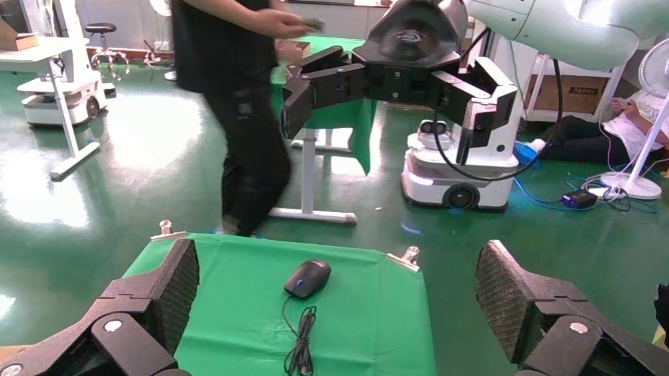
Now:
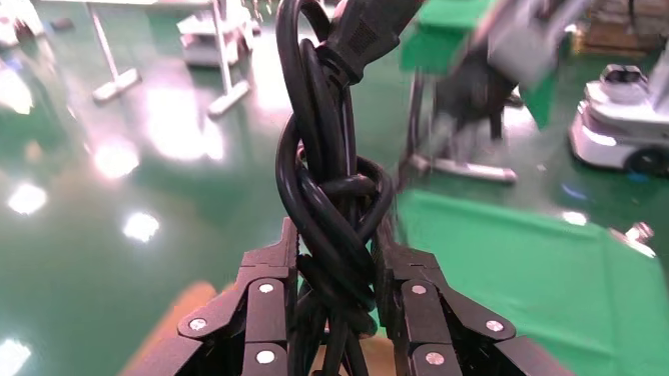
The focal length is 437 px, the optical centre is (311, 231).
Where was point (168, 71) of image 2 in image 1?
[8, 132]
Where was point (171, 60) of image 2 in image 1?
[12, 121]
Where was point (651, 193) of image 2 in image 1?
[466, 224]
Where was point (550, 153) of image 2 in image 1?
[387, 196]
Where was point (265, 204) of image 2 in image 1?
[111, 264]
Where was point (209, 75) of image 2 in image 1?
[56, 136]
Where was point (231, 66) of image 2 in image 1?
[78, 126]
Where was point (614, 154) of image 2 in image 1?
[436, 193]
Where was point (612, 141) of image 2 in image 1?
[431, 182]
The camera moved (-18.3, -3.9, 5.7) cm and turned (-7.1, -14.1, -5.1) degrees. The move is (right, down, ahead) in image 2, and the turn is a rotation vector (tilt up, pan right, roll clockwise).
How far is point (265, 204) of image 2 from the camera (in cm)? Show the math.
Same point in image 1: (111, 264)
Lens distortion: small
Without the rotation = (111, 264) rotated by (7.1, 14.1, 5.1) degrees = (230, 197)
Parallax in x = 230 − 265 = -35 px
Pixels from centre = 230 − 311 = -81 px
Depth = (focal length × move right − pixels from centre × move ahead) ÷ parallax = (437 × (-18.3) − (-81) × 5.7) ÷ (-35) = (-7997.1 − (-461.7)) ÷ (-35) = -7535.4 ÷ (-35) = 215.3 cm
